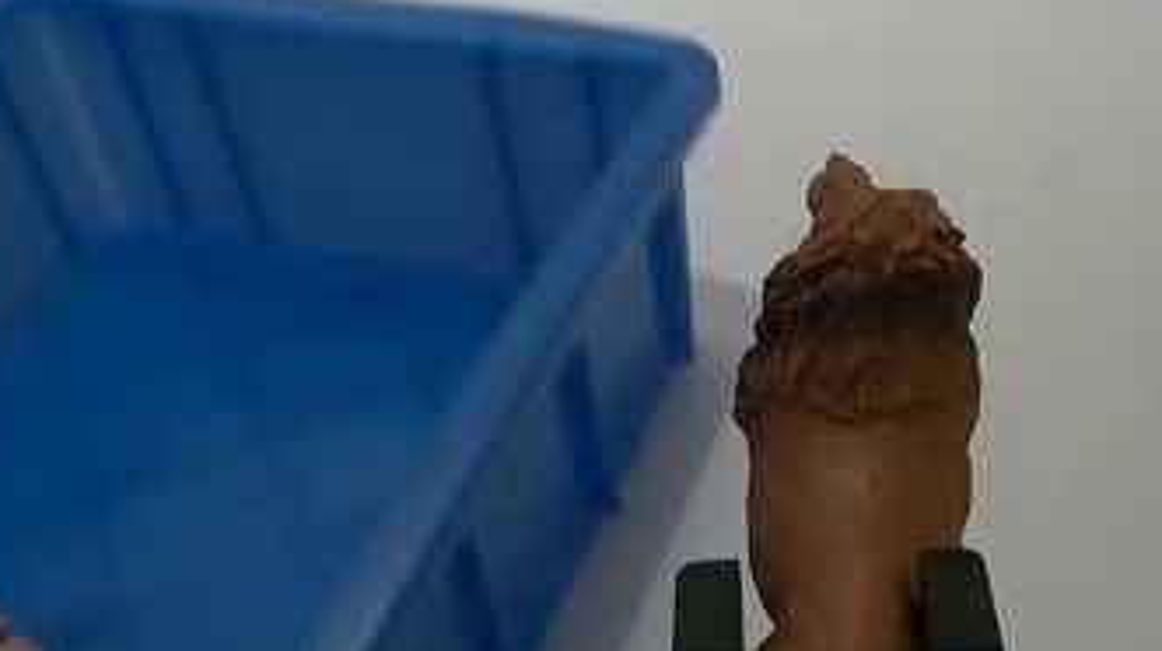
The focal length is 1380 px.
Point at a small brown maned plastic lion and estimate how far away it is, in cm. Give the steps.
Pixel: (855, 386)
Edges: (750, 517), (964, 523)
Apparent size = √((964 - 750)² + (523 - 517)²) = 214 px
Physical size ≈ 2.7 cm
Depth = focal length × physical size / apparent size = 1380 × 2.7 / 214 = 17.4 cm
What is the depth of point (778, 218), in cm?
35.9
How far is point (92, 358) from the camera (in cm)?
31.7
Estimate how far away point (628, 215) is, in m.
0.25
